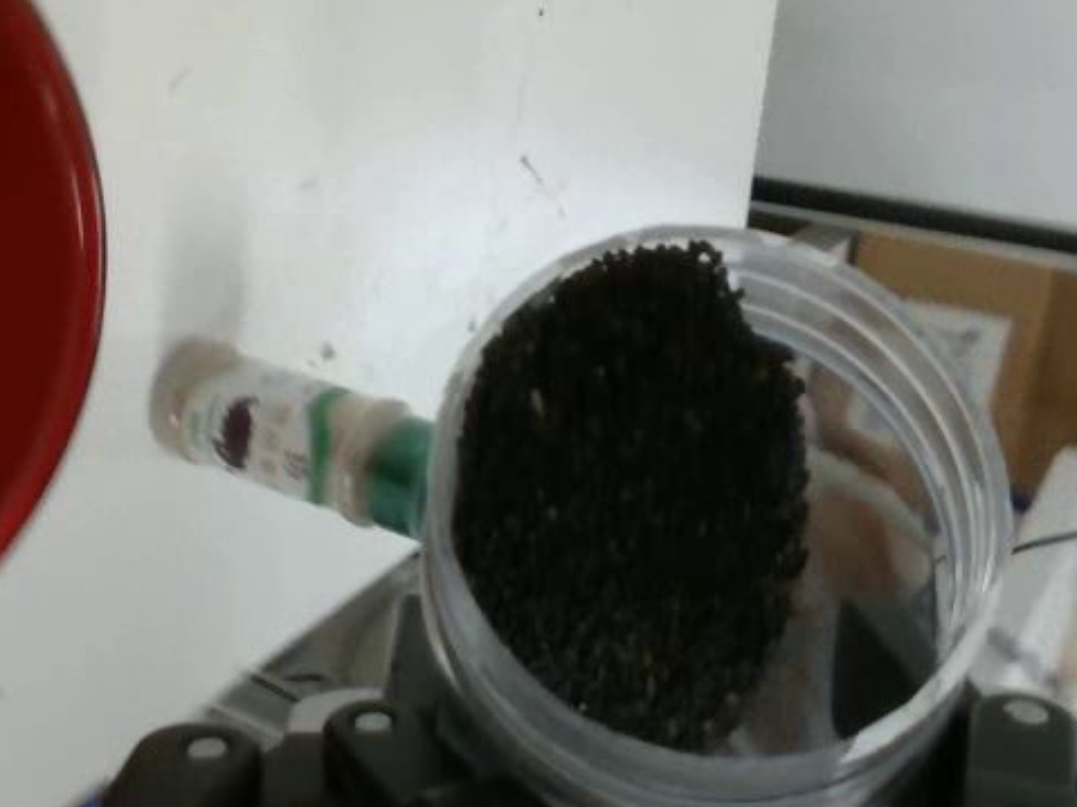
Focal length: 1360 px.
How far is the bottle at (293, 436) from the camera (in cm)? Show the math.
Actual size ≈ 3.4 cm
Edges: (276, 488), (314, 377)
Apparent size = √((314 − 276)² + (488 − 377)²) = 117 px
Depth = focal length × actual size ÷ apparent size = 1360 × 3.4 ÷ 117 = 39.5 cm
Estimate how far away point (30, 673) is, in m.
0.40
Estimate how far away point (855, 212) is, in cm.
90.1
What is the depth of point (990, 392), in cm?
124.5
